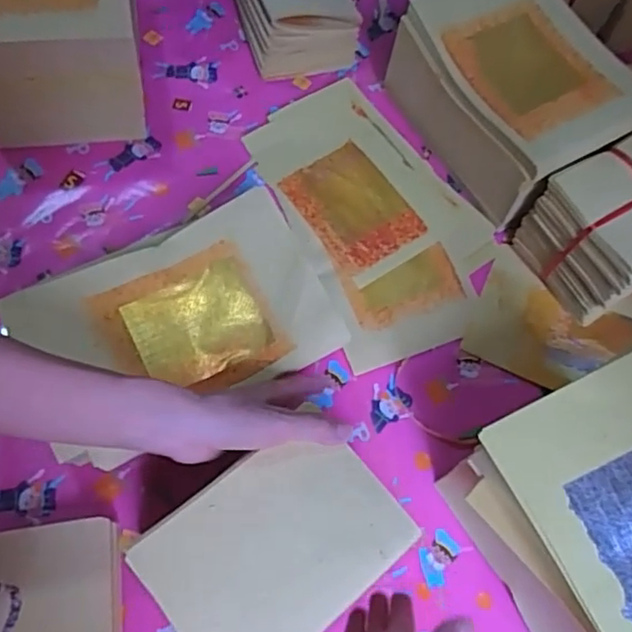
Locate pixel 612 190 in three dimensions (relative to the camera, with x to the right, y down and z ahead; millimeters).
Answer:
(276, -117, 580)

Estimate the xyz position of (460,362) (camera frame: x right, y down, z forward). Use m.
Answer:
(0.147, 0.047, 0.641)

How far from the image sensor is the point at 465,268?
0.673 meters

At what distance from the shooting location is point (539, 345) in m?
0.651

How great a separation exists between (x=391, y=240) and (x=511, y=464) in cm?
29.9

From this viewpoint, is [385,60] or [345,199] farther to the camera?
[385,60]

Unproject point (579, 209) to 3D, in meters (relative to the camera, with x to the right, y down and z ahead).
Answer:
(0.244, -0.099, 0.577)

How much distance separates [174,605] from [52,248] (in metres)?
0.399

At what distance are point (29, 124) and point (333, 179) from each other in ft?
1.082

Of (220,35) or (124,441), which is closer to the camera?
(124,441)

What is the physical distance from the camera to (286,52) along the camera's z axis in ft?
2.355

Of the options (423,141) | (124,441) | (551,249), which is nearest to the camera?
(124,441)

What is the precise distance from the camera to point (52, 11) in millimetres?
578

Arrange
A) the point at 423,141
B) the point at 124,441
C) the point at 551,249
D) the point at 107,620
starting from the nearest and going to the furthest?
the point at 124,441, the point at 107,620, the point at 551,249, the point at 423,141

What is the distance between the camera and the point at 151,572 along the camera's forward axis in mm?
405

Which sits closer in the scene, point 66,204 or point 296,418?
point 296,418

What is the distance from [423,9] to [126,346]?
1.452ft

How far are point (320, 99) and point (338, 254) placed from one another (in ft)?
0.670

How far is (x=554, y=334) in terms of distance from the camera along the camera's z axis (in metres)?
0.652

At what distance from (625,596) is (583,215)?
0.322 m

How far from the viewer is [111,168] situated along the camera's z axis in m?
0.683

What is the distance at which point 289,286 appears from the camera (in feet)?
1.762

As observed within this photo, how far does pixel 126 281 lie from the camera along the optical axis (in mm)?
544
